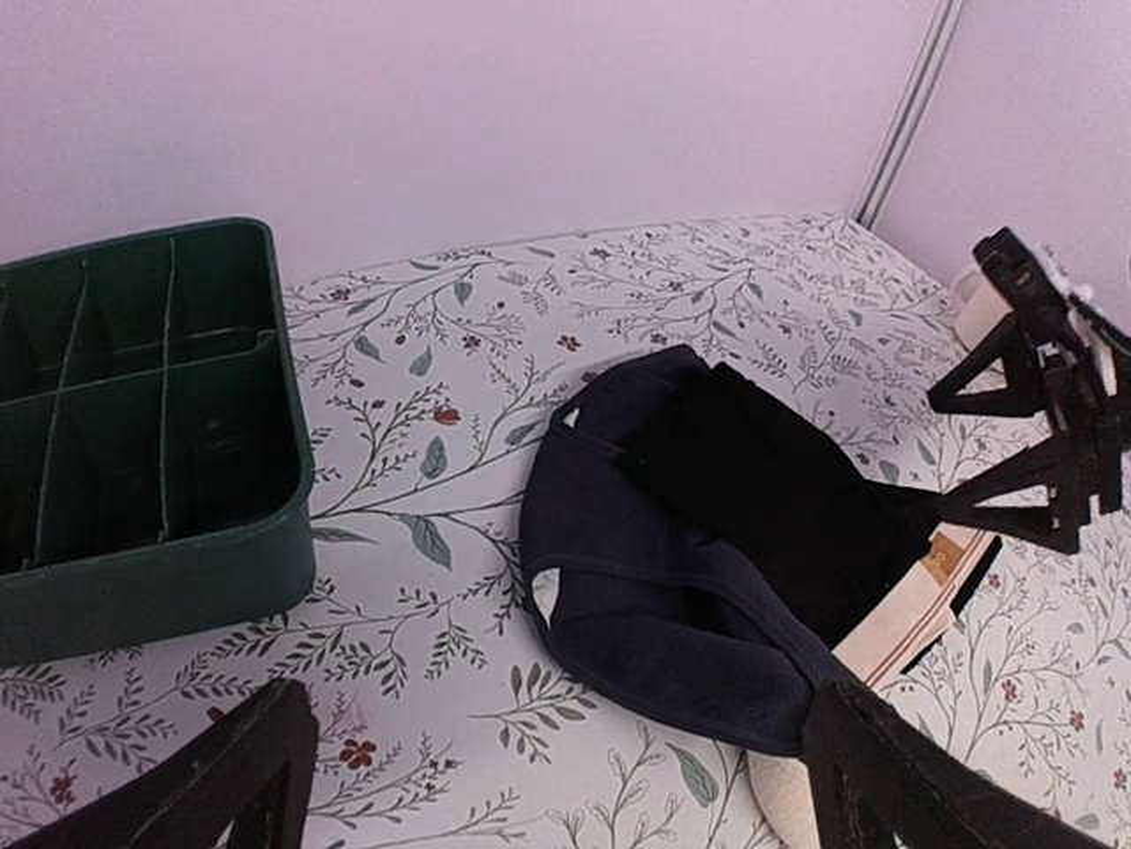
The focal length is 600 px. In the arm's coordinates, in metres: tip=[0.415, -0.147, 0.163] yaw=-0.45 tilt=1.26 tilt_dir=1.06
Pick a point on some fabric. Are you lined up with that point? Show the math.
Fabric: at (725, 455)
Spot straight below the gripper: (487, 829)
Offset right in the picture ≈ 0.118 m
Offset up in the picture ≈ 0.196 m
Picture right, in the arm's axes = (cos(yaw), sin(yaw)) = (cos(-0.45), sin(-0.45)) = (0.900, -0.435)
Picture up, in the arm's axes = (-sin(yaw), cos(yaw)) = (0.435, 0.900)
Move = offset right × picture right + offset up × picture up = 0.118 × (0.900, -0.435) + 0.196 × (0.435, 0.900) = (0.191, 0.125) m
New position = tip + move = (0.415, -0.147) + (0.191, 0.125) = (0.606, -0.022) m
Distance to move = √(0.191² + 0.125²) = 0.228 m
Lined up (within 0.02 m)? 0.228 ≥ 0.02, so no
